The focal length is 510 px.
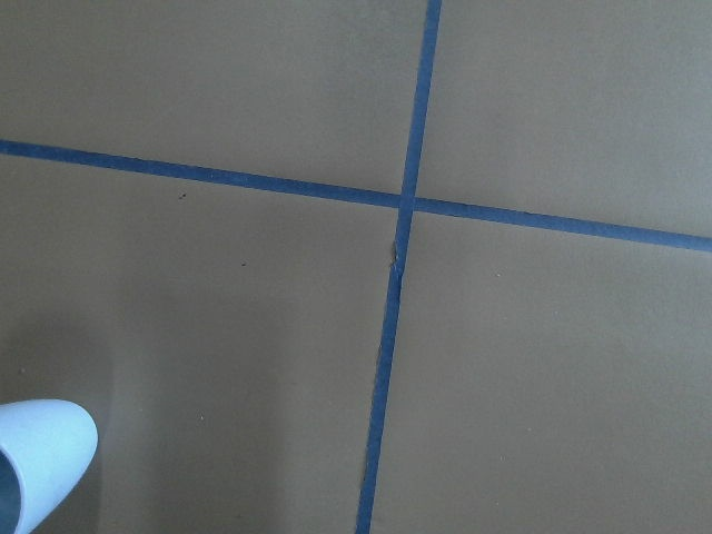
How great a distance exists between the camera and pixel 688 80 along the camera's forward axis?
0.379 m

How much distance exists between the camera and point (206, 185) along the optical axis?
1.202 feet

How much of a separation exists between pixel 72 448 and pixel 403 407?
0.213m

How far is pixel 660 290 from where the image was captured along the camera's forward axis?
37.6 centimetres

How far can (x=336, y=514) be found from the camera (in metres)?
0.364

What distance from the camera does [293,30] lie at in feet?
1.217

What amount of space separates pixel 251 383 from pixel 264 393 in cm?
1.1

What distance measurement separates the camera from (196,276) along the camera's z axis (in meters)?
0.365

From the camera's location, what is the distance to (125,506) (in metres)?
0.360

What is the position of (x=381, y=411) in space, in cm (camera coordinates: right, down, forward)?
(1.7, 10.4, 36.7)

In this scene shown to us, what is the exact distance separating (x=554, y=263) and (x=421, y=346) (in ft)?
0.375

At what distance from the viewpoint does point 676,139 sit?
37.8 centimetres

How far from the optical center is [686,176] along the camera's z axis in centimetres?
37.8

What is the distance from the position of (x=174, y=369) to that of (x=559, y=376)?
0.903 feet

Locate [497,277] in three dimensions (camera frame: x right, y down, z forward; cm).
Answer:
(10.1, 0.9, 37.2)

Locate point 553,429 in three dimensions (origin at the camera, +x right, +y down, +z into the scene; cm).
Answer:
(14.1, 11.9, 37.1)

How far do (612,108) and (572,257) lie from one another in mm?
114

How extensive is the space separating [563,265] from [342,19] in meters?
0.240
